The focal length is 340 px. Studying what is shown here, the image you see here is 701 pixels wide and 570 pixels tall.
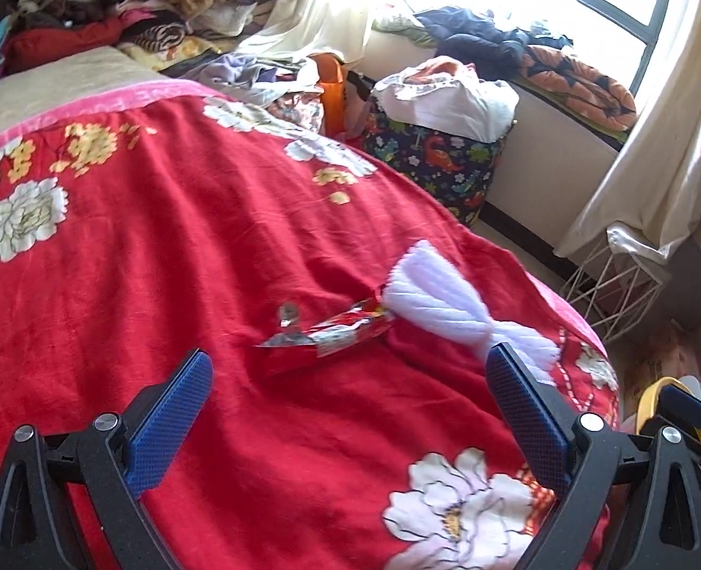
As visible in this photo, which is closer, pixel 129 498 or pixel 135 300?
pixel 129 498

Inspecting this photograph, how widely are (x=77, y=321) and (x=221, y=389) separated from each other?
4.12 inches

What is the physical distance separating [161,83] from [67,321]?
1.799 ft

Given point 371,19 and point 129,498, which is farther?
point 371,19

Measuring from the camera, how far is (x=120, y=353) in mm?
141

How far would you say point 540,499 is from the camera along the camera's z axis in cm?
16.4

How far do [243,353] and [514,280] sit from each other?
23.5 cm

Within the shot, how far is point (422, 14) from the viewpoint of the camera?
1227 mm

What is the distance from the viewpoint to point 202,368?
0.344 feet

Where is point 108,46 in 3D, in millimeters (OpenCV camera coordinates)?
(-947, -904, 796)

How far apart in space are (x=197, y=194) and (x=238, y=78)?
1016mm

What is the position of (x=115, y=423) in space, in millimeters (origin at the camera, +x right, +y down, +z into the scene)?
(-57, 36, 63)

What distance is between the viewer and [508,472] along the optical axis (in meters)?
0.183

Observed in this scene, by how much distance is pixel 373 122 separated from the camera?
1.117 meters

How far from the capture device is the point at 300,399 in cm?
17.6

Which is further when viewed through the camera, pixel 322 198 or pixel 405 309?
pixel 322 198

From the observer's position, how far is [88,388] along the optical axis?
12.9 centimetres

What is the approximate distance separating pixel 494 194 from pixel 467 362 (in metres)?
1.383

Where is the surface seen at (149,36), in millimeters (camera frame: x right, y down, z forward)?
(-814, -982, 897)

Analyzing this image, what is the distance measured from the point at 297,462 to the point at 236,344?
7.3 centimetres

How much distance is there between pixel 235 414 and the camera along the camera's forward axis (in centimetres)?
14.6

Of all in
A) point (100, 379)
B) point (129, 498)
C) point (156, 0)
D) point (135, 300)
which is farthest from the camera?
point (156, 0)

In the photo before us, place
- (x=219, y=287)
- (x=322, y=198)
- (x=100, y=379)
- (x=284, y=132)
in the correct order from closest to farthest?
1. (x=100, y=379)
2. (x=219, y=287)
3. (x=322, y=198)
4. (x=284, y=132)
